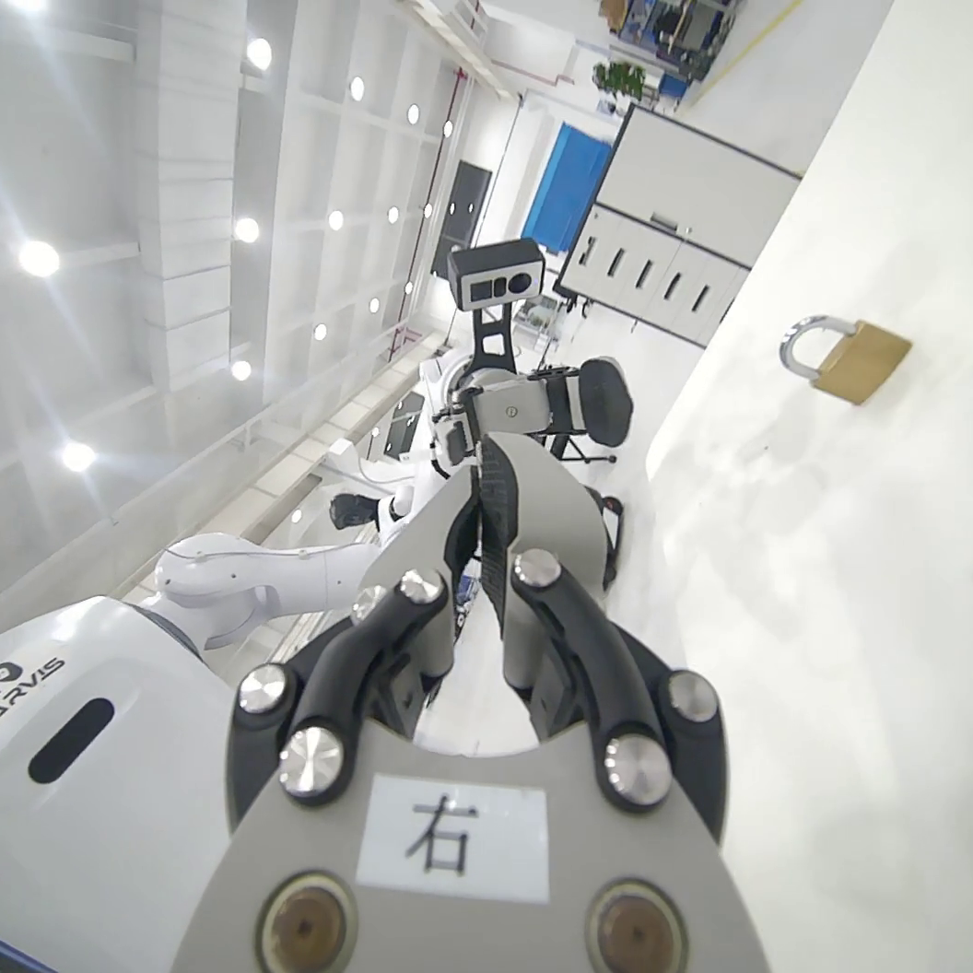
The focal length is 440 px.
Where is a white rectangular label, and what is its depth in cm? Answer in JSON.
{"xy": [430, 836], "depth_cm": 5.1}
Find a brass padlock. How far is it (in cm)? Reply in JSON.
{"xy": [869, 353], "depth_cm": 24.1}
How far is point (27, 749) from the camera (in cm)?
28.2
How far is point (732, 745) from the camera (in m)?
0.256
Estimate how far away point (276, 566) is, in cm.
52.7
